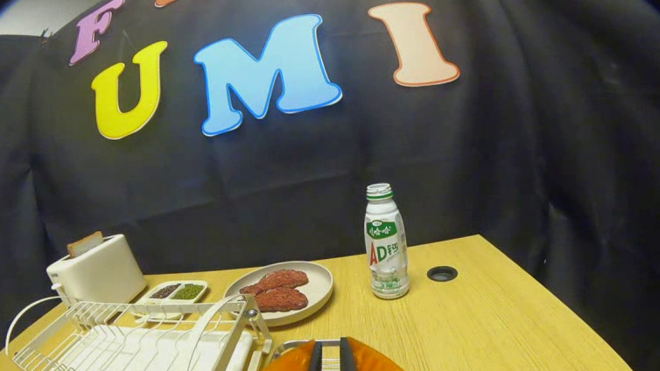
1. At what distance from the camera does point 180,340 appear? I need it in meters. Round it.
0.33 m, roughly.
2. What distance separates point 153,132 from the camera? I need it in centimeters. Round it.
Point 153,132 sits about 63 cm away.
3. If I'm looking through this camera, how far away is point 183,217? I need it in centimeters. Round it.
Roughly 65 cm.
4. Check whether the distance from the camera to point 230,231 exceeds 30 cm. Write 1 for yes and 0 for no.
1
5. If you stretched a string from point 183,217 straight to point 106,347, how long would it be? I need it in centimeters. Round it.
41 cm or so.
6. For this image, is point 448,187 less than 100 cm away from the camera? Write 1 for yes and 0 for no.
1
